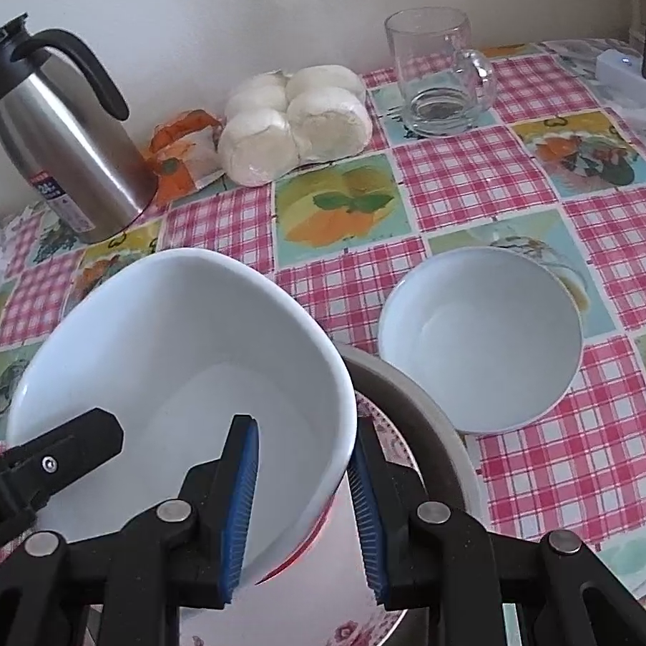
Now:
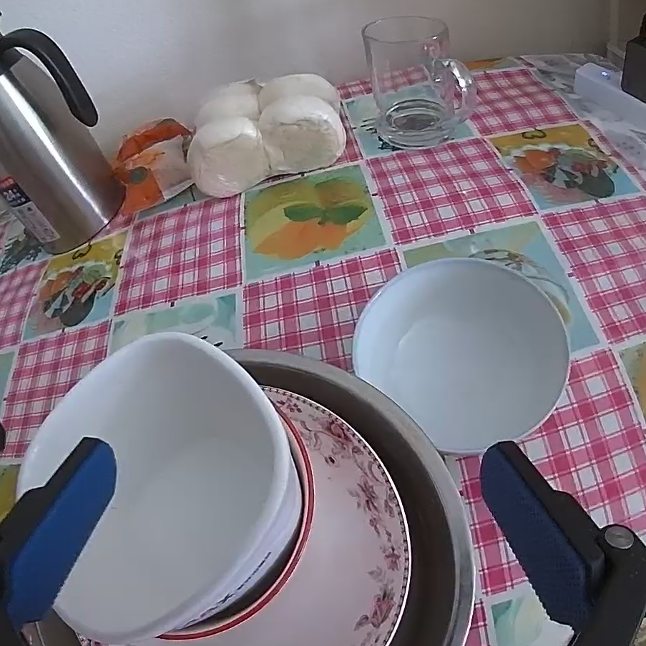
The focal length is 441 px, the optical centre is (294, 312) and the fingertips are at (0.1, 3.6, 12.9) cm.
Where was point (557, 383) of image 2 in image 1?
[570, 367]
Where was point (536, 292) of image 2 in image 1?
[552, 280]
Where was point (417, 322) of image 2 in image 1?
[439, 308]
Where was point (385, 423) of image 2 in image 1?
[407, 403]
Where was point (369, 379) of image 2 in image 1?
[393, 362]
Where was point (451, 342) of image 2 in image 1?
[472, 328]
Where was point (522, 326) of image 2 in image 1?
[539, 313]
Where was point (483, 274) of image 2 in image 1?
[502, 262]
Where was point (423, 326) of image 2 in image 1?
[445, 312]
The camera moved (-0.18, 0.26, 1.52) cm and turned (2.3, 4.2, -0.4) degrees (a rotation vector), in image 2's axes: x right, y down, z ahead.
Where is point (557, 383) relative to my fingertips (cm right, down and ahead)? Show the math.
Match in image 1: (570, 367)
Lens distortion: too large to triangulate
Estimated depth: about 18.6 cm
Right of the camera: about 12.9 cm
Down from the camera: about 3.4 cm
Offset = (right, down, depth) - fingertips = (12.9, 3.4, 18.6) - (0.1, 3.6, 12.9) = (12.8, -0.2, 5.7) cm
Would the fingertips close on that exact spot? no
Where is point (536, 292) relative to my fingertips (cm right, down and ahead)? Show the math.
Match in image 1: (552, 280)
Lens distortion: too large to triangulate
Estimated depth: about 21.4 cm
Right of the camera: about 13.2 cm
Down from the camera: about -1.1 cm
Offset = (right, down, depth) - fingertips = (13.2, -1.1, 21.4) - (0.1, 3.6, 12.9) = (13.1, -4.7, 8.5) cm
Would the fingertips close on that exact spot? no
